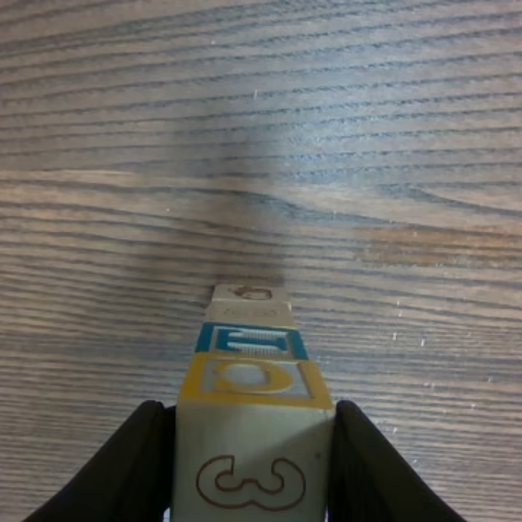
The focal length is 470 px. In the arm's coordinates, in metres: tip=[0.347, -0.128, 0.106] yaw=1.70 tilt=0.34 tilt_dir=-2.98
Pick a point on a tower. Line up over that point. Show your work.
Tower: pixel (250, 382)
Going straight down, the gripper lands at: (232, 428)
Gap right in the picture ≈ 0.003 m
Gap up in the picture ≈ 0.011 m
Picture right, in the arm's axes = (cos(yaw), sin(yaw)) = (cos(1.70), sin(1.70)) = (-0.129, 0.992)
Picture up, in the arm's axes = (-sin(yaw), cos(yaw)) = (-0.992, -0.129)
Move = gap right × picture right + gap up × picture up = 0.003 × (-0.129, 0.992) + 0.011 × (-0.992, -0.129) = (-0.011, 0.002) m
New position = tip + move = (0.347, -0.128) + (-0.011, 0.002) = (0.336, -0.126) m
Distance to move = √((-0.011)² + 0.002²) = 0.011 m
Lined up before the move (within 0.02 m)? 0.011 < 0.02, so yes
